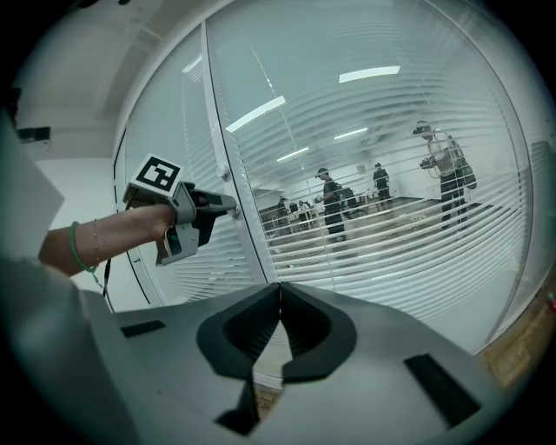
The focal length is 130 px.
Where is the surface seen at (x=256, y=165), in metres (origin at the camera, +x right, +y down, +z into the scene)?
(-0.053, -0.134, 0.302)

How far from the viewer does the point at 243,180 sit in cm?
31.5

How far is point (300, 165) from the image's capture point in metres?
0.269

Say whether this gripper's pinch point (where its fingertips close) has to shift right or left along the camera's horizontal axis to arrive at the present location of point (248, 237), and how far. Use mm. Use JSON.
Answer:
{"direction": "left", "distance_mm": 69}

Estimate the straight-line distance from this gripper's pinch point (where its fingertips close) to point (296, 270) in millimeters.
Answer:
221

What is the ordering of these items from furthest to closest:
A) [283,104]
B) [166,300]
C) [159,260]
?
[166,300]
[283,104]
[159,260]

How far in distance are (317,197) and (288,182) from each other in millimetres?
72

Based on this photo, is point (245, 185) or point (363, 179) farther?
point (245, 185)

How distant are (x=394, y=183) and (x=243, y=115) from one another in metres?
0.397

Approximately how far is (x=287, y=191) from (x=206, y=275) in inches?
17.25

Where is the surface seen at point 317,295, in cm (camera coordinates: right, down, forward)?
(2.5, 4.8, 7.5)

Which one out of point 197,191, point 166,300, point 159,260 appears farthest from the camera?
point 166,300

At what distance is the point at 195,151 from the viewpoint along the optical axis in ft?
1.210

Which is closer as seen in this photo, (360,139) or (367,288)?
(360,139)

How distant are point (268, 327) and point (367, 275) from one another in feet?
0.893

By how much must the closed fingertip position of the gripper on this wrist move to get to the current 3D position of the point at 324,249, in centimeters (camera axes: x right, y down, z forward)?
(10.9, 1.0, 17.3)

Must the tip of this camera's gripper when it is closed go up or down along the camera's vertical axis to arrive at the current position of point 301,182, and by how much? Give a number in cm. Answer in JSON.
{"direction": "up", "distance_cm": 13.5}

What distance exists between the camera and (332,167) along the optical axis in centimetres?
24.7

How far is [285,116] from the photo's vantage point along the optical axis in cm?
25.8

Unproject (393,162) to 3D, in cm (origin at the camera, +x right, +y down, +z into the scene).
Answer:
(23.4, -11.8, 20.2)

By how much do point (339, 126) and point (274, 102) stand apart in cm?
17.1

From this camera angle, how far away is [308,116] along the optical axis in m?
0.242

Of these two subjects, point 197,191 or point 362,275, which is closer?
point 197,191

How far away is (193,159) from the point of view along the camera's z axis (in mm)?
378

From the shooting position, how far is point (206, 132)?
0.341 meters

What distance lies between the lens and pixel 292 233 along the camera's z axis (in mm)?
299

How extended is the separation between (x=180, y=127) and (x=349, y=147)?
606 millimetres
